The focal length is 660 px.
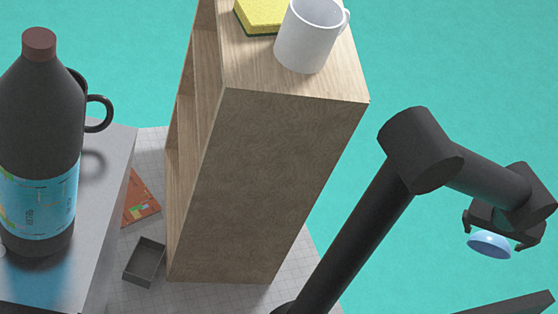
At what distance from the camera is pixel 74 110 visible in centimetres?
64.3

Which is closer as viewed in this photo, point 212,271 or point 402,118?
point 402,118

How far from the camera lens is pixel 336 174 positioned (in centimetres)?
294.3

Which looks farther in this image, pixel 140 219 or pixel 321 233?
pixel 321 233

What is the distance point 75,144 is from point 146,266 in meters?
0.807

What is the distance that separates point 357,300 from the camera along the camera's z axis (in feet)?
8.380

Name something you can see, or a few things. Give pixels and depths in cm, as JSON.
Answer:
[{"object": "tray", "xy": [144, 262], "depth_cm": 144.5}, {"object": "bottle", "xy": [36, 147], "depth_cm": 64.1}, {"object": "mug", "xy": [306, 38], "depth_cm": 100.9}]

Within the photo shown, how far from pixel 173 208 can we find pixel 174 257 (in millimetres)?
204

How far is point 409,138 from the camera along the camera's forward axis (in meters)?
0.855

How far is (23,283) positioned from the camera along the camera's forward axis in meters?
0.769

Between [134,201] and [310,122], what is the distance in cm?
61.6

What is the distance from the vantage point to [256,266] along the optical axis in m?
1.431

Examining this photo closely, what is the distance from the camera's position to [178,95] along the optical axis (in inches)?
59.11

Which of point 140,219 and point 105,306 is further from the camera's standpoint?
point 140,219

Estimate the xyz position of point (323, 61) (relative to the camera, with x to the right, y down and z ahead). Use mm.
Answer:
(72, -154, 1062)

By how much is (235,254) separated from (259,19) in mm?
528

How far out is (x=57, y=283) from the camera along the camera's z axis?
780mm

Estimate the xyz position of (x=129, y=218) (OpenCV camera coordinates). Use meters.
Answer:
(-0.341, 0.139, 1.498)
